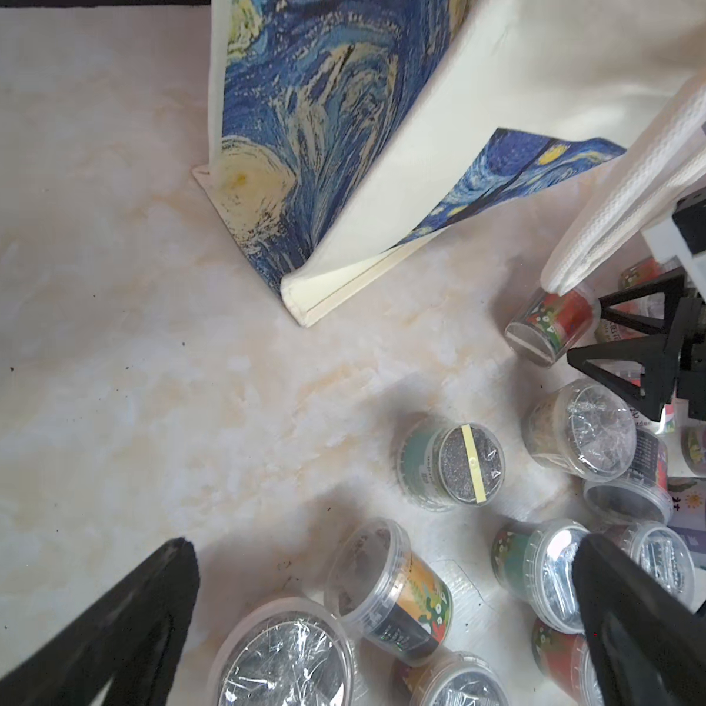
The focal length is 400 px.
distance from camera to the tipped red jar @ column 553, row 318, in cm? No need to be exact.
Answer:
about 36 cm
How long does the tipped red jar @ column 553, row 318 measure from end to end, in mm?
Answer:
about 90 mm
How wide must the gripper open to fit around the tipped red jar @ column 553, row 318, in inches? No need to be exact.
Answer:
about 2 in
